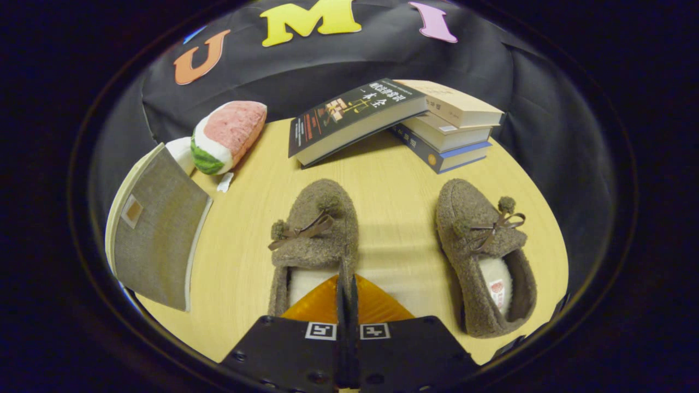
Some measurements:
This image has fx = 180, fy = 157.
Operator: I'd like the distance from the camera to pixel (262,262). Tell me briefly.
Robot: Close to 18.2 cm.
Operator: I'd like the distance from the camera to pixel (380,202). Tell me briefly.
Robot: Close to 24.0 cm.
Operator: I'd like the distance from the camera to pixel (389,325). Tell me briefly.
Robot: Close to 6.3 cm.
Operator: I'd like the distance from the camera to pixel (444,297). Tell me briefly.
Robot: Close to 14.4 cm.
